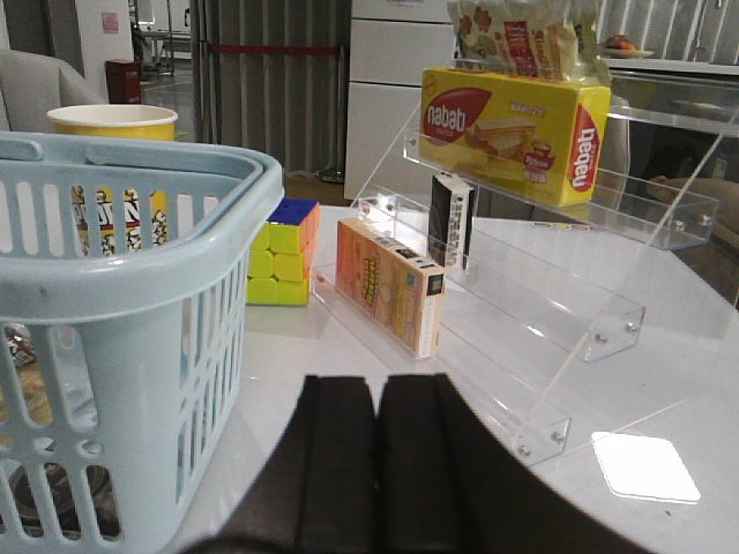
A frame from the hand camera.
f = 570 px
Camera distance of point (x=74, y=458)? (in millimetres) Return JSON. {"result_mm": 255}
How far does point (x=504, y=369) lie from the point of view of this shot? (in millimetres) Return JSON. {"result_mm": 500}
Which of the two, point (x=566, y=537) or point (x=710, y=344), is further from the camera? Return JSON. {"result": "point (x=710, y=344)"}
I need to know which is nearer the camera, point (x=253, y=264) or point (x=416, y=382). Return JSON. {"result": "point (x=416, y=382)"}
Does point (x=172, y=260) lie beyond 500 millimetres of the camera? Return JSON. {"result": false}
